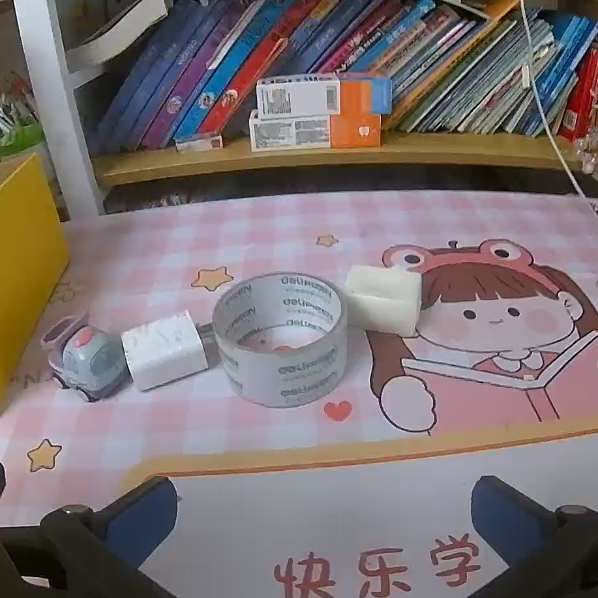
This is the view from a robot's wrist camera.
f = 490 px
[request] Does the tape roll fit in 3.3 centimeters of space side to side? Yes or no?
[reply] No
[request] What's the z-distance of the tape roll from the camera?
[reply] 28.2 centimeters
